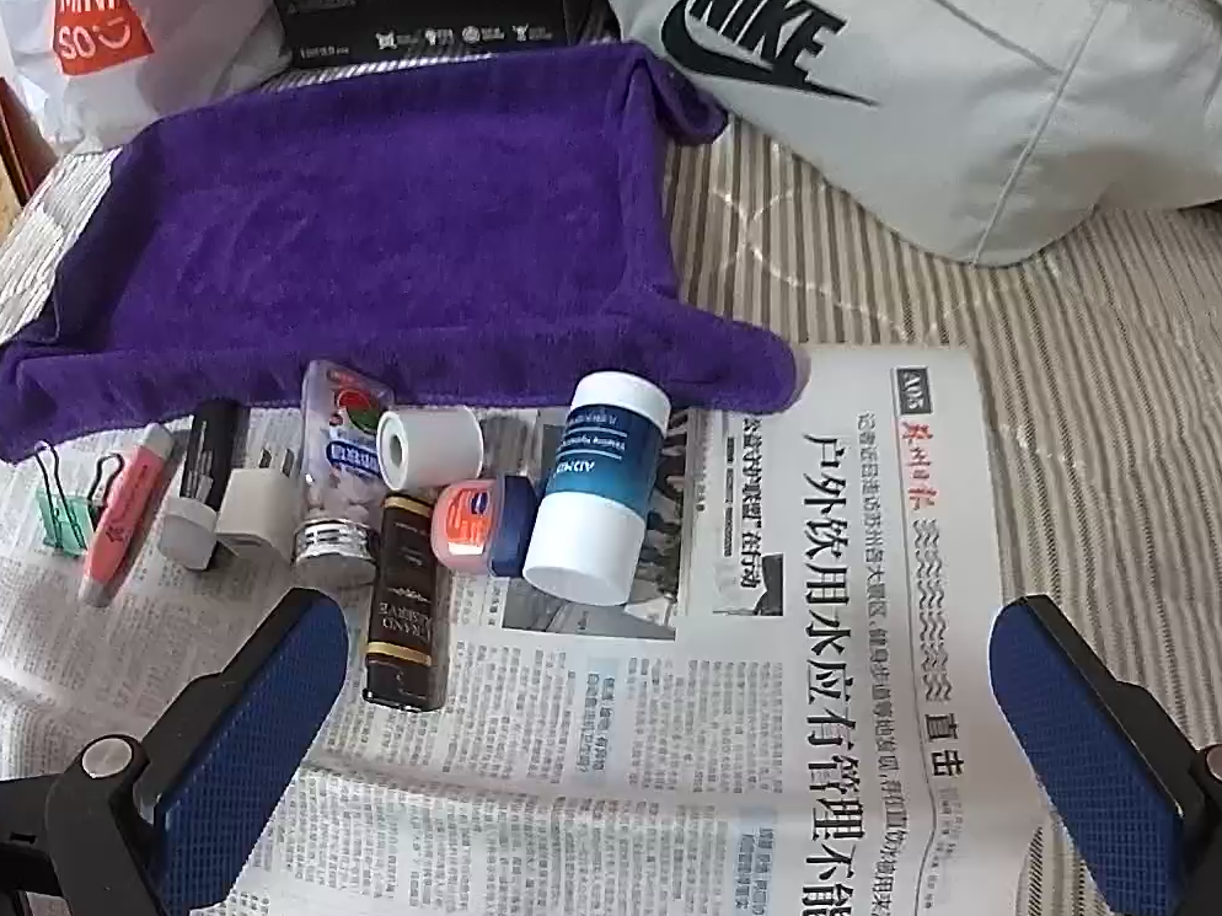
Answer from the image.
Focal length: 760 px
The overall length of the blue-and-white balm bottle near (589, 529) works out to 8.1 centimetres.
Edge to edge, the blue-and-white balm bottle near (589, 529) spans 3.5 centimetres.
From the lens, the blue-and-white balm bottle near (589, 529) is about 23.5 centimetres away.
